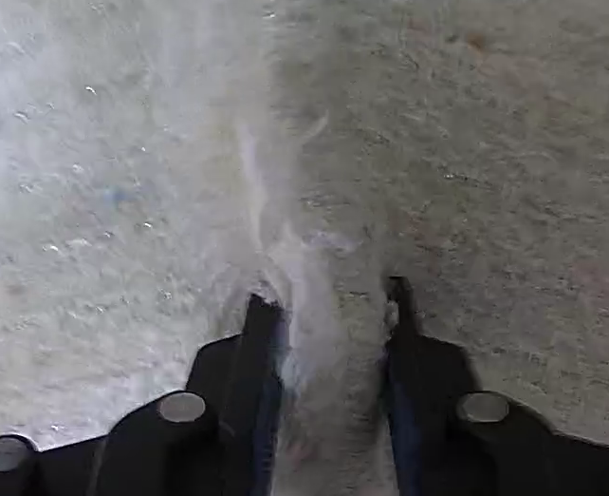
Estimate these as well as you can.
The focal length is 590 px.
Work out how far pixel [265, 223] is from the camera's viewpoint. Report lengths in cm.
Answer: It's roughly 10.8 centimeters from the lens.
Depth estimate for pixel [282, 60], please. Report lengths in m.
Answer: Somewhere near 0.108 meters.
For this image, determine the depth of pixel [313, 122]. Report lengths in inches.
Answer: Looks like 4.2 inches.
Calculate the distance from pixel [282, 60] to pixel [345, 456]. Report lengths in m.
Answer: Estimated: 0.076 meters.
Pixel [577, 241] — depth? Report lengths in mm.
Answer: Looks like 108 millimeters.
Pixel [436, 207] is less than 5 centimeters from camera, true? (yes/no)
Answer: no
